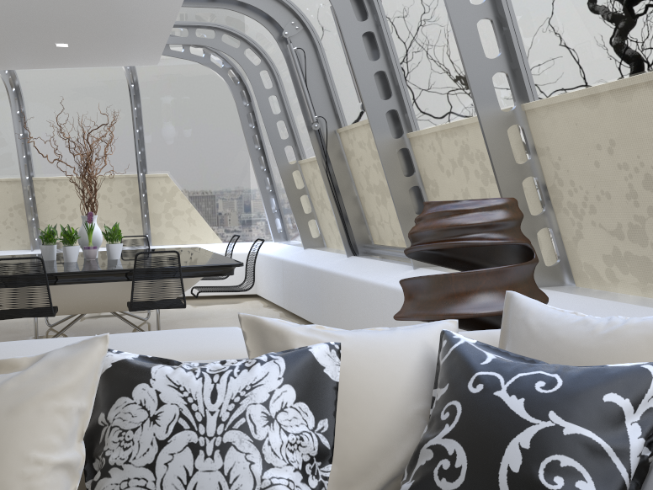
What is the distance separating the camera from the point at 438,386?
5.59 feet

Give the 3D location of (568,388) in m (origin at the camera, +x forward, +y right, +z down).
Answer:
(1.50, 0.47, 0.28)

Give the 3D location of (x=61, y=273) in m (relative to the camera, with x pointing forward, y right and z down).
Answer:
(5.81, -2.09, 0.22)

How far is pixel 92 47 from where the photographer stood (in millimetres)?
7454

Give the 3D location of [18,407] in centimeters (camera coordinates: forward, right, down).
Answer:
(143, -60, 32)

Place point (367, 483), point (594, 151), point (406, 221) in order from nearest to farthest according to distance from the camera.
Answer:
point (367, 483) → point (594, 151) → point (406, 221)

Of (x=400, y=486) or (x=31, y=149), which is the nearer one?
(x=400, y=486)

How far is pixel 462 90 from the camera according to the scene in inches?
186

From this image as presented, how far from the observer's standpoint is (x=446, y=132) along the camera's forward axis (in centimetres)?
496

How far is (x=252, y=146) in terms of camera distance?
9.91m

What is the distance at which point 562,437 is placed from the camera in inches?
56.3

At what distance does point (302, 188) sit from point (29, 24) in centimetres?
341

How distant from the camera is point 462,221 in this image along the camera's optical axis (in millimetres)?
3122

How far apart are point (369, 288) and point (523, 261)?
2.48 m

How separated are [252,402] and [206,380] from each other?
4.4 inches

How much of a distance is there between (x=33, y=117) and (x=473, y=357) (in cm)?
935

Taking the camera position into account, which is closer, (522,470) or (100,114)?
(522,470)

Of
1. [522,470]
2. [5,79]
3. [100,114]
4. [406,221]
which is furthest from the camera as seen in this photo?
[100,114]

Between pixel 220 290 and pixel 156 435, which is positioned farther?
pixel 220 290

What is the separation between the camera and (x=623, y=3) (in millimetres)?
3242

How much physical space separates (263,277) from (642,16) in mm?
6835

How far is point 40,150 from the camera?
993 centimetres

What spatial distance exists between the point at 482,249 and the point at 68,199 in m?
7.82
